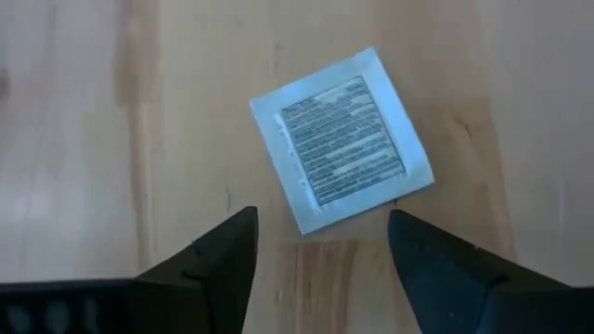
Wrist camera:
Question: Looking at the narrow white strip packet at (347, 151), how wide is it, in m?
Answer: 0.054 m

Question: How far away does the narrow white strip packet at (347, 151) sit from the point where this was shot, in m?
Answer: 0.114 m

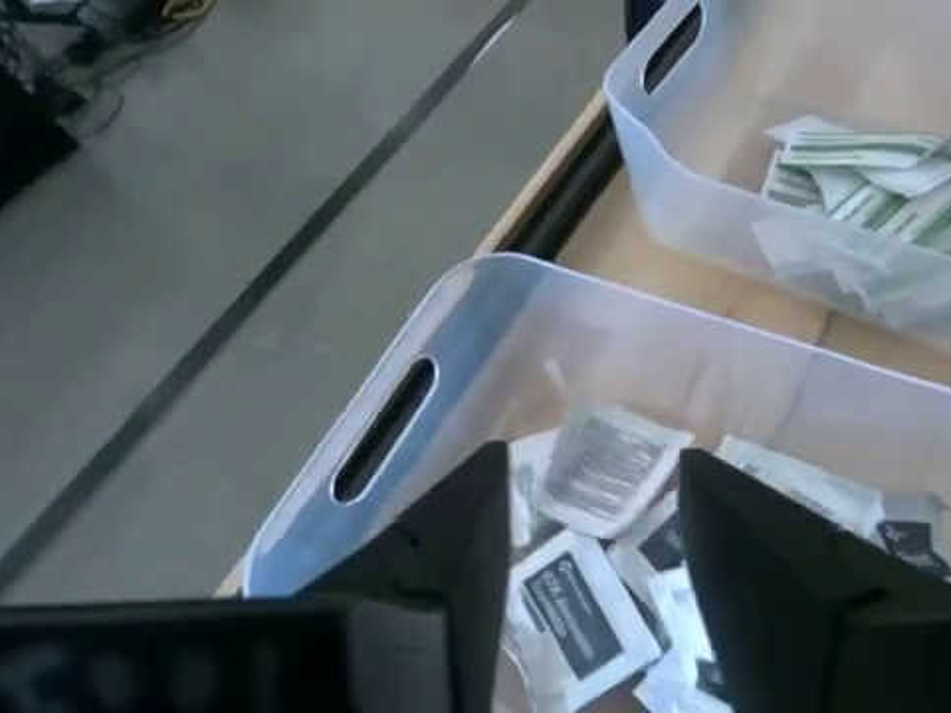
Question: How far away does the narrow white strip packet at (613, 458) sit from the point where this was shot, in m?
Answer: 0.250 m

